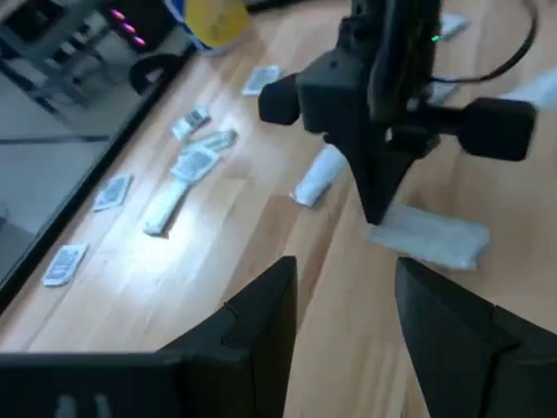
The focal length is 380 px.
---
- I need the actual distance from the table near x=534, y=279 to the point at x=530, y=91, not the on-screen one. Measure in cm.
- 18.6 cm
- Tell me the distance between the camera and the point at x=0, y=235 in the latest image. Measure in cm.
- 281.5 cm
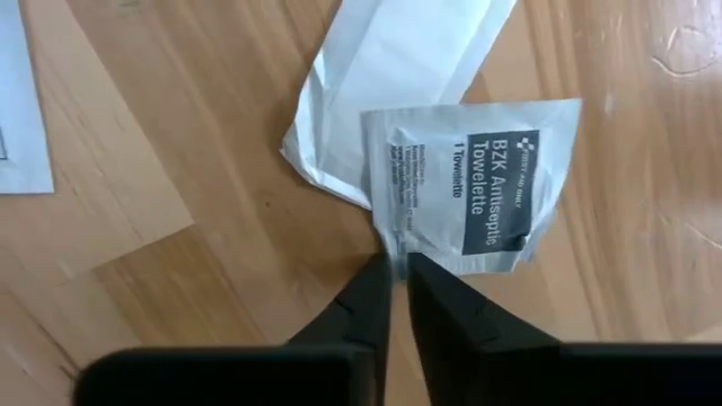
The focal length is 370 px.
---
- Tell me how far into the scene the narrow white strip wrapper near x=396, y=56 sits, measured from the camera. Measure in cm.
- 9.5 cm
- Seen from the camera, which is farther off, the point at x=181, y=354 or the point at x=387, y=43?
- The point at x=387, y=43
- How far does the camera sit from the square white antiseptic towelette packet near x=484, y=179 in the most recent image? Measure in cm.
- 10.1 cm
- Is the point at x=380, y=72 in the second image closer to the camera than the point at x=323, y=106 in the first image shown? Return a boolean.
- True
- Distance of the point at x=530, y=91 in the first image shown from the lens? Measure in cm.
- 31.6 cm
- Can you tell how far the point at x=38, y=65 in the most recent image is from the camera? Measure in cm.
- 8.4 cm
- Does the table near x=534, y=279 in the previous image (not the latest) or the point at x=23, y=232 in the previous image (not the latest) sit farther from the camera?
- The point at x=23, y=232 in the previous image (not the latest)
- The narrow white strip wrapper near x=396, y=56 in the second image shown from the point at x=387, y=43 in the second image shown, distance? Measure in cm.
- 0.4 cm
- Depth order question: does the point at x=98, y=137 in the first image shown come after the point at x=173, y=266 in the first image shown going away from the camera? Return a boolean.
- True
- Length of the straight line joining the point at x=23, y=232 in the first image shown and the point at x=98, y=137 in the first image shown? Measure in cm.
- 86.7 cm
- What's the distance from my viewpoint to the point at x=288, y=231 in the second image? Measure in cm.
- 10.4 cm
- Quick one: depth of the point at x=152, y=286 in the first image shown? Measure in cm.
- 39.9 cm
